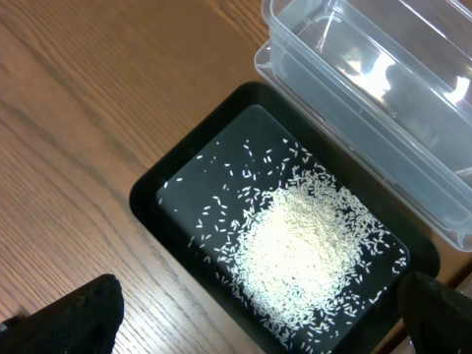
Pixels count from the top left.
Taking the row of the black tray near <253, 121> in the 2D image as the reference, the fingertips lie below it.
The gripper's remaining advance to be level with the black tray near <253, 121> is 28 centimetres.
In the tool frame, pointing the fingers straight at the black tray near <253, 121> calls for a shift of 1 centimetre left and 3 centimetres down.
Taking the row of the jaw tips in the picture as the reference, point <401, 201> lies above it.
